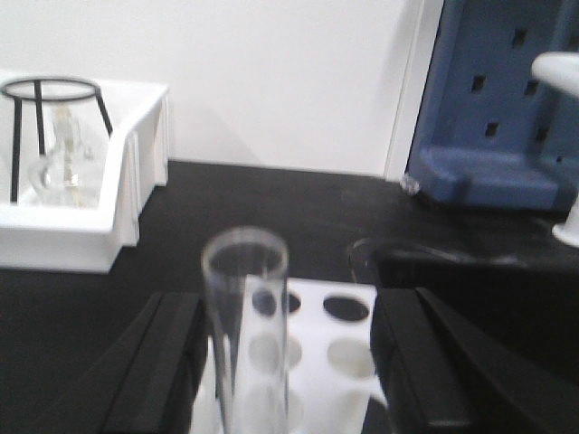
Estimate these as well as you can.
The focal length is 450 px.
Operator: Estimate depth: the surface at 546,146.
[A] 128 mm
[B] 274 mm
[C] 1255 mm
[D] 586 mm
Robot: D
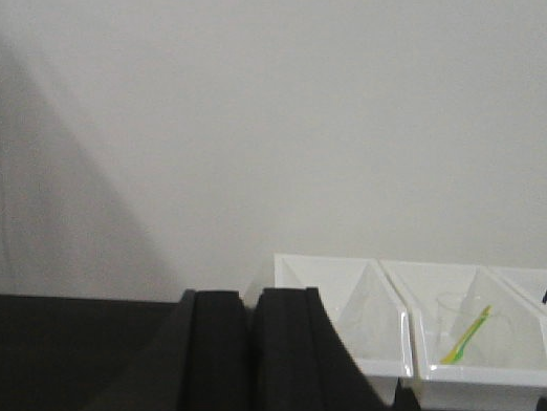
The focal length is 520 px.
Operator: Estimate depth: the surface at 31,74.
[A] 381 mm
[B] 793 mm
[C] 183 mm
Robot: B
